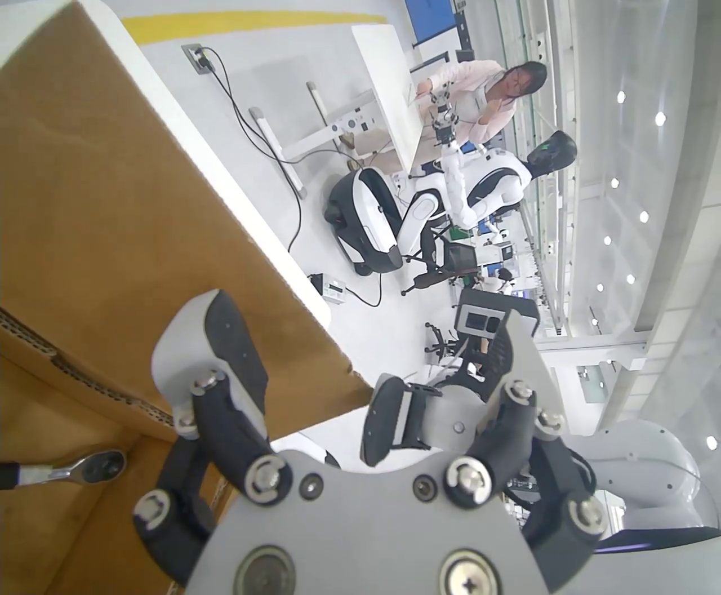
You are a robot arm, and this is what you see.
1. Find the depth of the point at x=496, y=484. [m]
0.061 m
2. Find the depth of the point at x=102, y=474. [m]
0.215 m
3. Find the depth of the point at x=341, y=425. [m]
1.704 m
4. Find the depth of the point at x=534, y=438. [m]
0.077 m
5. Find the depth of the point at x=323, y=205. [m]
1.797 m
